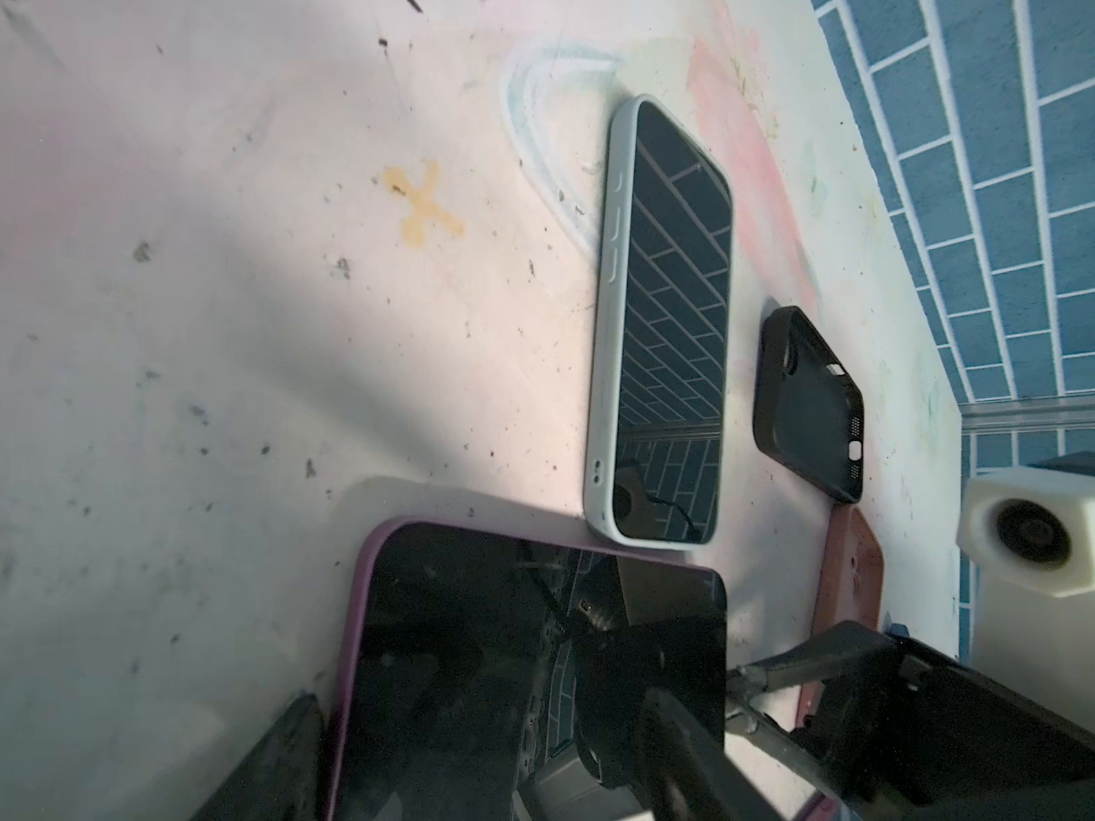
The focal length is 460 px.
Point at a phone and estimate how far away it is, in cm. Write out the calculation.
Position in the image: (666, 244)
Edges: (647, 547), (677, 122)
Apparent size = √((677 − 647)² + (547 − 122)²) = 426 px
Physical size ≈ 15.0 cm
Distance = focal length × physical size ÷ apparent size = 460 × 15.0 ÷ 426 = 16.2 cm
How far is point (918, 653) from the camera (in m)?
0.17
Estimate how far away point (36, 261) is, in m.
0.07
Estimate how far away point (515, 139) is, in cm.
14.0
